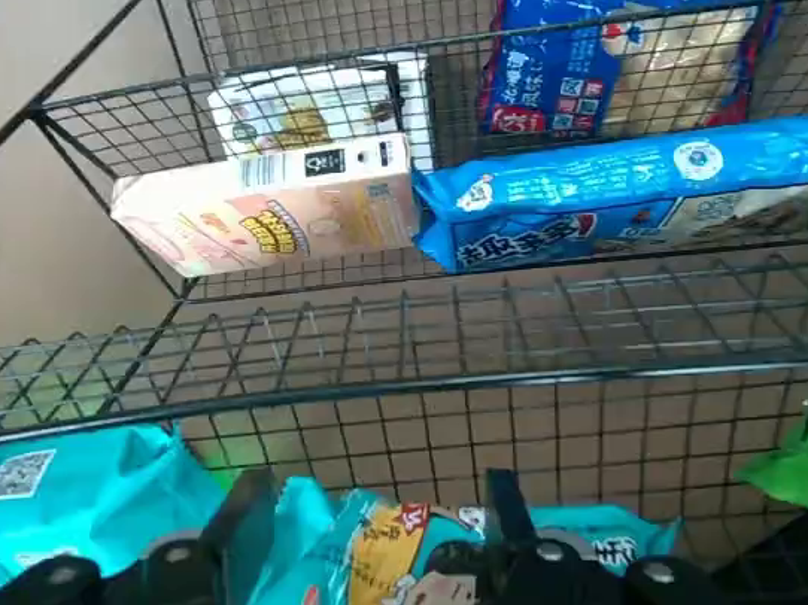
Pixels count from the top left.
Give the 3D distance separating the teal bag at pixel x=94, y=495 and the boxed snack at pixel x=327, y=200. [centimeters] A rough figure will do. 18 centimeters.
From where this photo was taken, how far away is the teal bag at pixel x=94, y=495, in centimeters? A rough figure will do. 16 centimeters.
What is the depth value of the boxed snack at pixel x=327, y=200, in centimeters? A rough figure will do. 30 centimeters.
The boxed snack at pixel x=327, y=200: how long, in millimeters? 153 millimeters.
